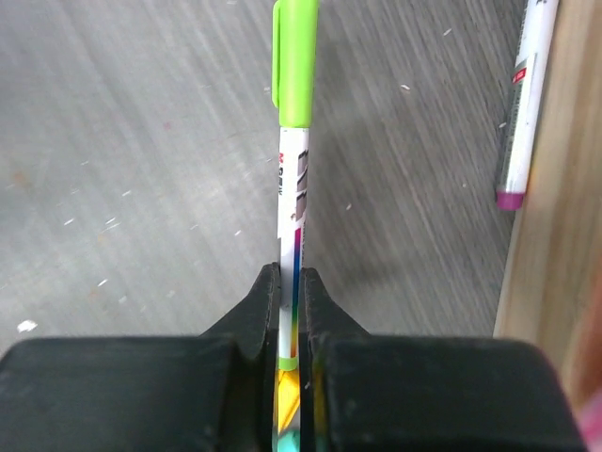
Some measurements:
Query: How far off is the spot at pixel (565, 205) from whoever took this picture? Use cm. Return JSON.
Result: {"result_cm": 12.3}
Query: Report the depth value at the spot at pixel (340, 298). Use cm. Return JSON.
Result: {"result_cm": 17.7}
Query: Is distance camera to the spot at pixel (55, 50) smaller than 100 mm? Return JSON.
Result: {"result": false}
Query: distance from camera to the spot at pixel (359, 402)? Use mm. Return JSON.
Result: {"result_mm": 33}
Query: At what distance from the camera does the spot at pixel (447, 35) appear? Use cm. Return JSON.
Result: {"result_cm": 14.1}
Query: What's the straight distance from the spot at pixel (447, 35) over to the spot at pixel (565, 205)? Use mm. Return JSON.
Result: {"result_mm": 76}
